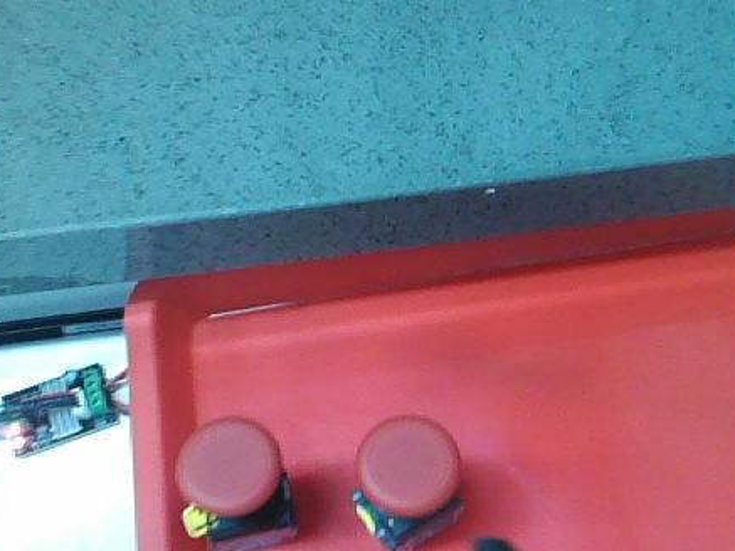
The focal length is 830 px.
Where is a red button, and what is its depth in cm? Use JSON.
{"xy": [227, 471], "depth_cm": 29.8}
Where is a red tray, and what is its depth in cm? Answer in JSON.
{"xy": [661, 395], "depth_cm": 38.4}
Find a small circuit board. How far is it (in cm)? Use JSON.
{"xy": [68, 407], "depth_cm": 39.0}
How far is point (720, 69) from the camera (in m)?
0.36
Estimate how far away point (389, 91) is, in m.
0.36
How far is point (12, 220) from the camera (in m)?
0.33
